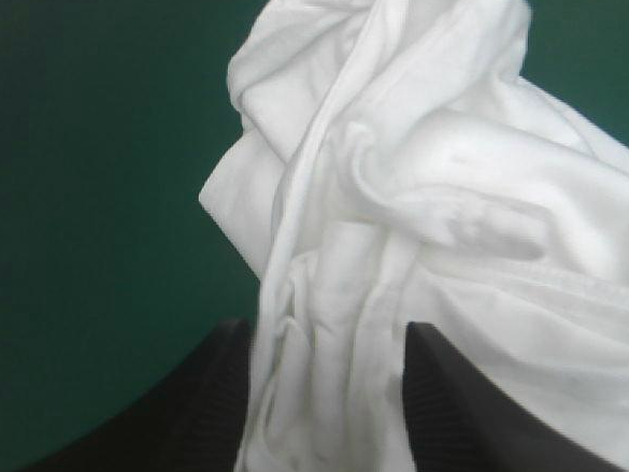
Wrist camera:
> Depth to the spot at [415, 428], please.
11.0 cm.
> Is the spot at [211, 452] less than 5.8 cm from the camera?
No.
> ok so the spot at [176, 322] and the spot at [210, 446], which one is further away from the camera in this shot
The spot at [176, 322].
> So how much further back is the spot at [199, 302] than the spot at [548, 51], then?
6.6 cm.
> What's the depth to the spot at [437, 351]?
10.2 cm.
> What distance is there between the spot at [437, 351] and the spot at [415, 428]?
1.9 cm.
